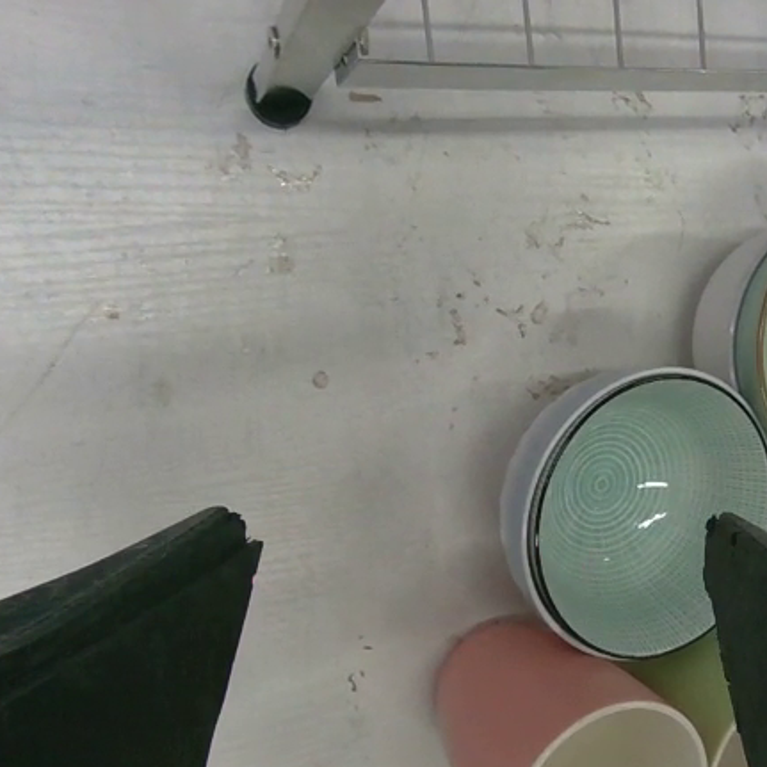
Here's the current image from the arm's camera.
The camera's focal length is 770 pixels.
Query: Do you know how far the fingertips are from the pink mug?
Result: ~8.2 inches
